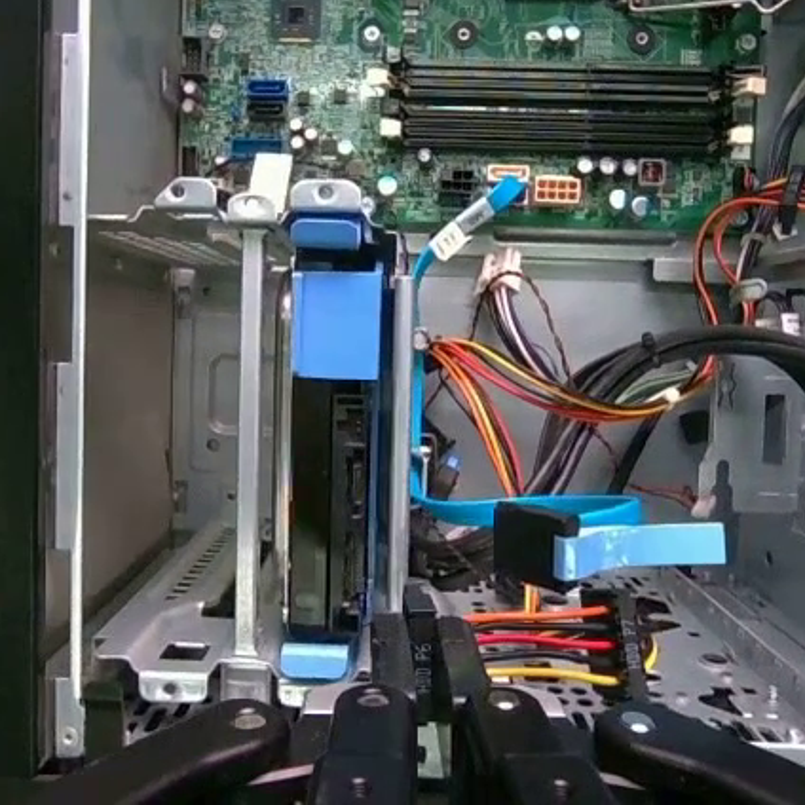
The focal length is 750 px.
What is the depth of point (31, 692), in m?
0.17
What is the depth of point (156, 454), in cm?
31.1
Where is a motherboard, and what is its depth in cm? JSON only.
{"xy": [433, 46], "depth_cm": 31.9}
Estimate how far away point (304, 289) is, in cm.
18.4
